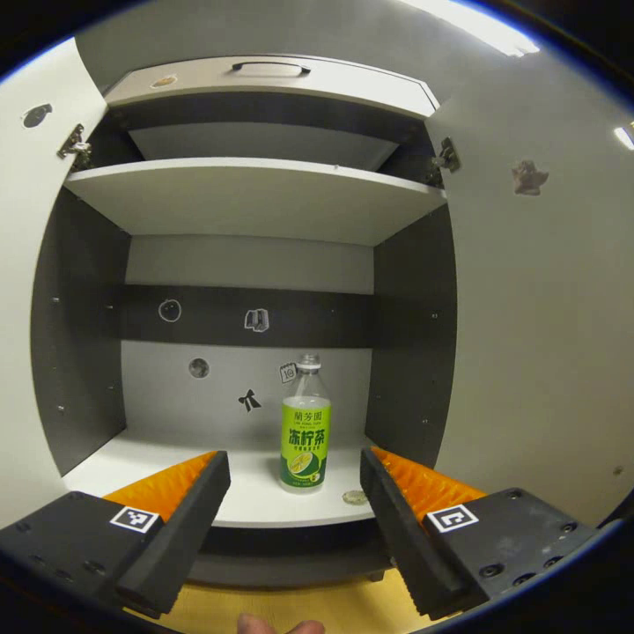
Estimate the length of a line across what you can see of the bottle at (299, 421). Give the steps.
Physical span ≈ 6.0 cm
Endpoints: (280, 421), (330, 422)
Apparent span = √((330 - 280)² + (422 - 421)²) = 50 px
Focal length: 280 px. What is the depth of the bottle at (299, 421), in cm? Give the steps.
Distance from the camera = focal length · physical span / apparent span = 280 · 6.0 / 50 = 33.6 cm
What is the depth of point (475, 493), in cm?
7.7
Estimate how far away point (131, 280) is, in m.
0.484
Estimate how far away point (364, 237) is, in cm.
49.6
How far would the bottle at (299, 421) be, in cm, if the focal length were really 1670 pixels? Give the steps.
Distance from the camera = focal length · physical span / apparent span = 1670 · 6.0 / 50 = 200.4 cm
